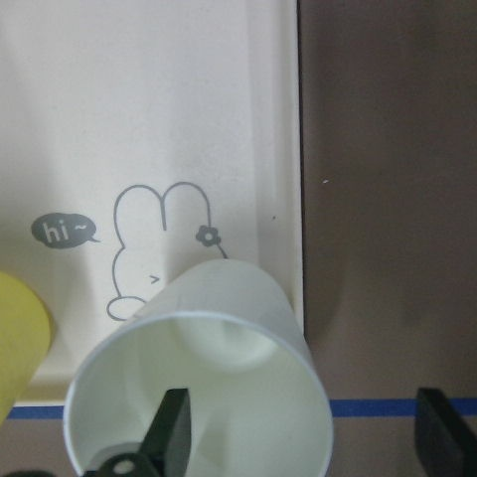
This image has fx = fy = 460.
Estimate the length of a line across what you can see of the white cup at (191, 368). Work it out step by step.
Real size: about 6.5 cm
Edges: (79, 368), (313, 368)
Size in pixels = 313 - 79 = 234 px
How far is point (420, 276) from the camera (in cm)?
20.8
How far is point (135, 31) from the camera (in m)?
0.180
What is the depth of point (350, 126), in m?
0.191
